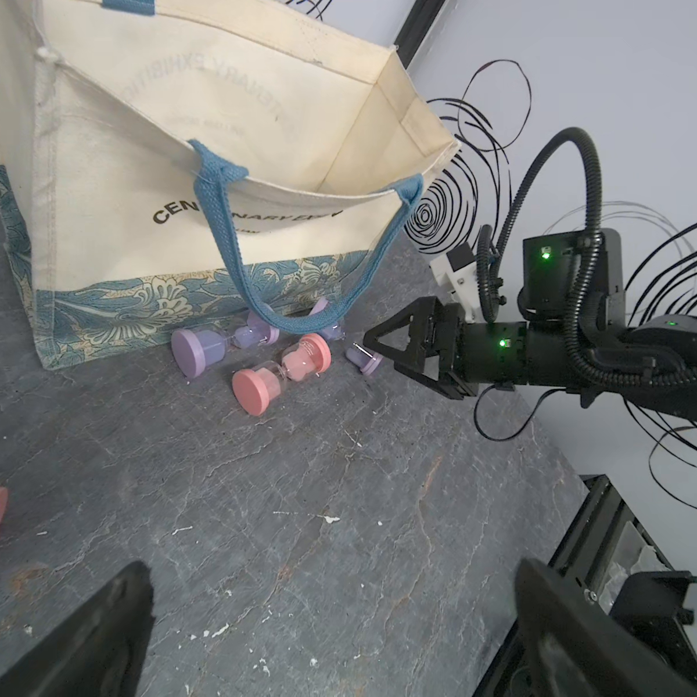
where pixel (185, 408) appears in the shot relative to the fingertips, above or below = above
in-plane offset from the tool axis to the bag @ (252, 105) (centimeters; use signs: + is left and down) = [7.5, -11.7]
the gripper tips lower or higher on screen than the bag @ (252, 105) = lower
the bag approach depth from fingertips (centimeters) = 36.7
